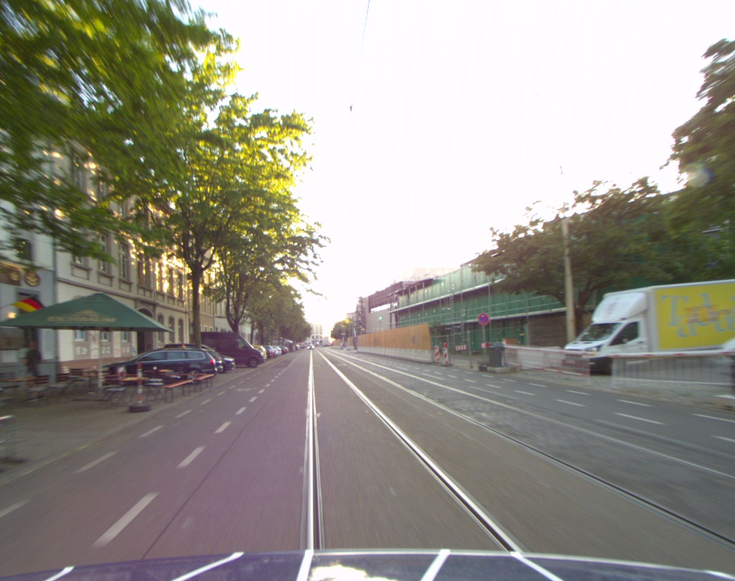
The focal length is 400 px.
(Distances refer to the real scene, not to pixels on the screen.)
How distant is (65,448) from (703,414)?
1292cm

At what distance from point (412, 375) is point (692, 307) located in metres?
10.8

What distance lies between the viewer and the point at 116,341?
19.7 metres

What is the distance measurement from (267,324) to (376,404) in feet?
126

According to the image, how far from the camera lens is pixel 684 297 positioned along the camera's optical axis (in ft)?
56.6

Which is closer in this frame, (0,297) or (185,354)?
(0,297)

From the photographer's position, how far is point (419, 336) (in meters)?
33.0

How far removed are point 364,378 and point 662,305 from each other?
11638 mm

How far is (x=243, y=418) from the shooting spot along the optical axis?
8.54m

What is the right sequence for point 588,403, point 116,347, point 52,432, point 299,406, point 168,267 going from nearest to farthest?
point 52,432
point 299,406
point 588,403
point 116,347
point 168,267

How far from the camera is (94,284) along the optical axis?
1802cm

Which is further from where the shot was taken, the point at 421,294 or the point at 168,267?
the point at 421,294

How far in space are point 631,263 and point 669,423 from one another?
17056 mm

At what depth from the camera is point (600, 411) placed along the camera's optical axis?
9674mm

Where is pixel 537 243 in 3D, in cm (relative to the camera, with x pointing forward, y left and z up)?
(2093, -776, 203)

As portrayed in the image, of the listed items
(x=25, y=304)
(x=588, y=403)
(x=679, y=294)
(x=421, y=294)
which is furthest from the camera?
(x=421, y=294)

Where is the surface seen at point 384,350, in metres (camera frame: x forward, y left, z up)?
(48.23, -1.67, -7.30)

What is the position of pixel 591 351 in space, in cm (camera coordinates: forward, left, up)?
(1691, -851, -252)

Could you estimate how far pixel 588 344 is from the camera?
56.7 ft

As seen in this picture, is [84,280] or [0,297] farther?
[84,280]

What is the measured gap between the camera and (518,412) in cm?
926

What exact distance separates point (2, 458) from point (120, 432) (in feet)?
9.10

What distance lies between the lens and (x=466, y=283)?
137 ft
